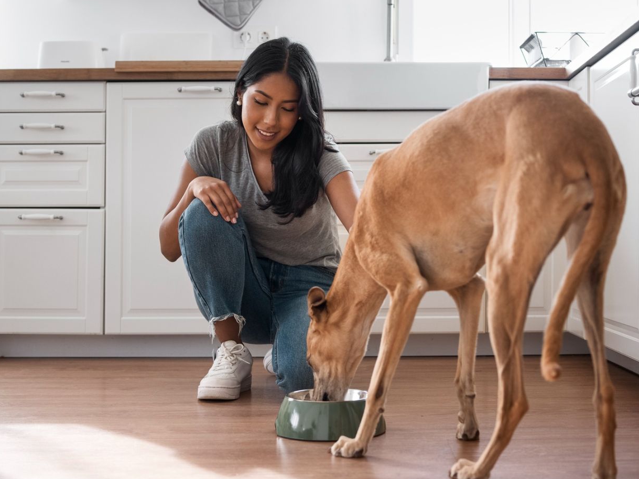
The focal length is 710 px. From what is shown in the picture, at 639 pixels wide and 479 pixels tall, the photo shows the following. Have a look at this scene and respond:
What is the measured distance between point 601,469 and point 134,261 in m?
1.98

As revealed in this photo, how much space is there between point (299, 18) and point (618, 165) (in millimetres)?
2740

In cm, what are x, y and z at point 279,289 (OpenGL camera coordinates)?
(-12, -14, -205)

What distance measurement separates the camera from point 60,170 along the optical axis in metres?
2.72

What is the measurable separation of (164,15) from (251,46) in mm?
491

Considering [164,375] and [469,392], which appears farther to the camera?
[164,375]

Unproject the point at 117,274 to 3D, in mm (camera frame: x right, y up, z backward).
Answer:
(-760, -131, -2705)

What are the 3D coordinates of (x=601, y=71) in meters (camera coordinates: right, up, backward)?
(0.91, 0.54, -2.24)

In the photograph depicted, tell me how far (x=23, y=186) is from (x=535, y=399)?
1.99 m

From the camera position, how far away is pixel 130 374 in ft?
7.84

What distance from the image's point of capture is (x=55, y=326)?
8.90ft

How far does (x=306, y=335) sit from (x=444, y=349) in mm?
1235

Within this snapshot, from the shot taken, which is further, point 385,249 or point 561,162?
point 385,249

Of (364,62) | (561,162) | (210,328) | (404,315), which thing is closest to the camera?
(561,162)

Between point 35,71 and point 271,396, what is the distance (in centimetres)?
158

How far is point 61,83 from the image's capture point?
2.72 meters

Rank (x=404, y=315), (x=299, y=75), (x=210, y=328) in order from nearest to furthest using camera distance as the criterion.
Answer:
(x=404, y=315) < (x=299, y=75) < (x=210, y=328)

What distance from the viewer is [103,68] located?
267 centimetres

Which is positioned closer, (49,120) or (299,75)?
(299,75)

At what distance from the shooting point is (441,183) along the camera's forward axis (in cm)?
122

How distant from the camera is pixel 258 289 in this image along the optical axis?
6.67 feet

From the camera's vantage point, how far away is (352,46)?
3.51 meters

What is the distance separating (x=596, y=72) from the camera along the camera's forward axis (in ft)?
7.54
